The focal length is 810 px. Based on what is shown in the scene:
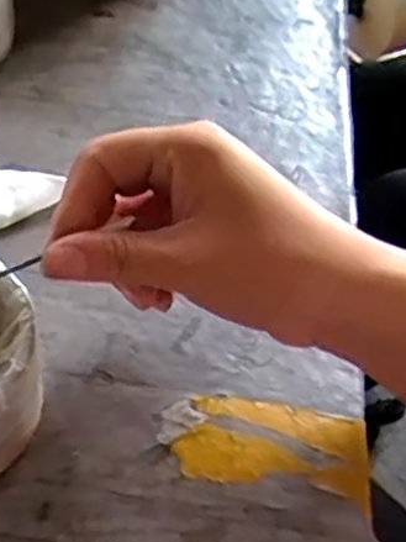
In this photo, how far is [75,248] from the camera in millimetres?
296

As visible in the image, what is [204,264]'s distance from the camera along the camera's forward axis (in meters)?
0.285

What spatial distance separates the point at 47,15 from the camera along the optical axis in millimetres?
496

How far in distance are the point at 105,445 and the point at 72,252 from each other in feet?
0.272

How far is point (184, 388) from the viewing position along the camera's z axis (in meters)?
0.346

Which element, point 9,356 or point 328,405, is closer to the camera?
point 9,356

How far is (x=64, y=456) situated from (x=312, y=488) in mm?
99

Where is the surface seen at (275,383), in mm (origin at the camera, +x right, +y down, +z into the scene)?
(31, 49, 354)

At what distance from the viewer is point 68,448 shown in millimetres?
322

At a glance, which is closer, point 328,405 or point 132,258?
point 132,258

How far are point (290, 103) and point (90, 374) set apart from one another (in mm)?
217

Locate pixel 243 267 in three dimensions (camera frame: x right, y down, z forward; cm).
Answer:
(1.4, -0.1, 28.3)

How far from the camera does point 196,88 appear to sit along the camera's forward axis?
480 mm

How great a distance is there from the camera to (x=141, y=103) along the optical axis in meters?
0.464

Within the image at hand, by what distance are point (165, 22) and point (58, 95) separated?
101 mm

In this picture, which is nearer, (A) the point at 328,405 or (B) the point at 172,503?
(B) the point at 172,503

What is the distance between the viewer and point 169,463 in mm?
324

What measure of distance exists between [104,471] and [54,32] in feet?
0.950

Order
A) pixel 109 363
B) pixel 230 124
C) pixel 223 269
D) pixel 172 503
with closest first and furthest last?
pixel 223 269, pixel 172 503, pixel 109 363, pixel 230 124

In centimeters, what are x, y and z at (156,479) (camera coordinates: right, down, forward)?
(-1.9, 8.2, 31.8)

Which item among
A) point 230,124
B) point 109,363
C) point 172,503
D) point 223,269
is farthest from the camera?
point 230,124

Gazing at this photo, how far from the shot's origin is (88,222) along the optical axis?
1.004ft

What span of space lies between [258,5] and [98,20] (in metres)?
0.105
